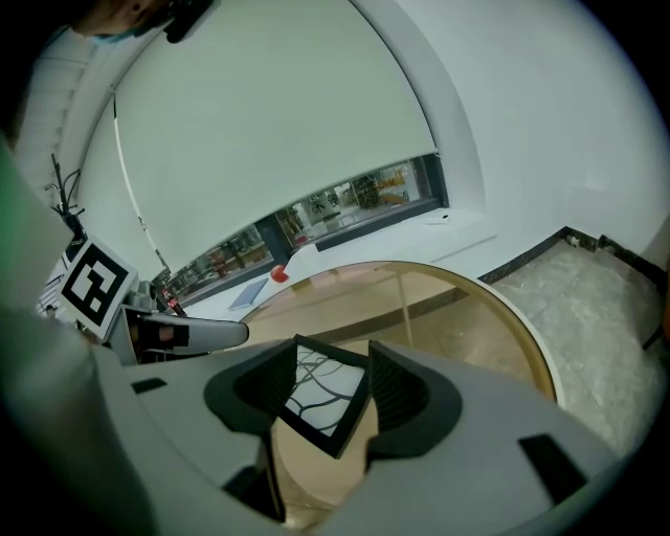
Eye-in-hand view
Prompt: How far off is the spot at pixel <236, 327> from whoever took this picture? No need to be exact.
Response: roughly 0.14 meters

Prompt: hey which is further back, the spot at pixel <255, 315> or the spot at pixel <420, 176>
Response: the spot at pixel <420, 176>

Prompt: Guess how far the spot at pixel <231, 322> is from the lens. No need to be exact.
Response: roughly 0.14 meters

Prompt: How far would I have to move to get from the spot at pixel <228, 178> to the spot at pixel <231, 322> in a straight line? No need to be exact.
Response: roughly 0.73 meters

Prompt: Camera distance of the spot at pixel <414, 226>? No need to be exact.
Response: roughly 0.65 meters

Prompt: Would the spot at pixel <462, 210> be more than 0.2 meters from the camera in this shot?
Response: yes

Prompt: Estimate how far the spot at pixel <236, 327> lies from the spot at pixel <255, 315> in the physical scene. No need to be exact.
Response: roughly 0.31 meters

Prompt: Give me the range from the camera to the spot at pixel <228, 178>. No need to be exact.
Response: roughly 0.58 meters

